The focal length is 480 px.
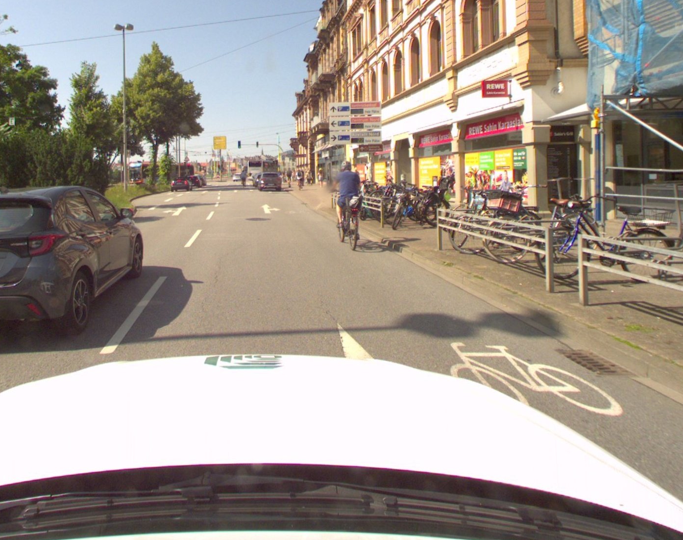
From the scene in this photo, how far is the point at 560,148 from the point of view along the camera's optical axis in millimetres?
14570

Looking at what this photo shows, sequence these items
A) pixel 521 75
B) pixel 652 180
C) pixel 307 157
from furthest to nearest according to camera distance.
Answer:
pixel 307 157
pixel 521 75
pixel 652 180

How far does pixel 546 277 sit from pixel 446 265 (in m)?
1.35

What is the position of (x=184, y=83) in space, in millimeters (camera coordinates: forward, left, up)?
(39261, 14105, 16437)

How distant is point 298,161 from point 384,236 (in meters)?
60.5

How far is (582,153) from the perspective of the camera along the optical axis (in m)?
14.5

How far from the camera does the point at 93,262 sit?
4.99 metres

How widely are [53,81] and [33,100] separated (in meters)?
3.90

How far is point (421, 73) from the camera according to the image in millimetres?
22007

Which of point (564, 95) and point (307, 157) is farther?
point (307, 157)

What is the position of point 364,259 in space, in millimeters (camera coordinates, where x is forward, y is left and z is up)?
(8609, -332, 194)

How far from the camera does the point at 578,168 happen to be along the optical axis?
14.8 m

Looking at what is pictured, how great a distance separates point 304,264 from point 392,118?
19.2 m

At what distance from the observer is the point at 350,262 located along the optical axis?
325 inches

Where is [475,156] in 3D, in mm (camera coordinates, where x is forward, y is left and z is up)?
(17926, -4629, 4033)

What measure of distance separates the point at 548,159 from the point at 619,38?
625 cm

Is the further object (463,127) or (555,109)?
(463,127)

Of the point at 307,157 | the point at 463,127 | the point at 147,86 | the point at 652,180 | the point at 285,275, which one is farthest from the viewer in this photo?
the point at 307,157

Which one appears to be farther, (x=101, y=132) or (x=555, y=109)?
(x=101, y=132)

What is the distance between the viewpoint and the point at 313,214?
17.7 metres

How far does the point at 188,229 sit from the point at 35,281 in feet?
29.3

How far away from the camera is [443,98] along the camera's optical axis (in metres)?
19.0

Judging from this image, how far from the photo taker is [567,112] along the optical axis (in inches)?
519
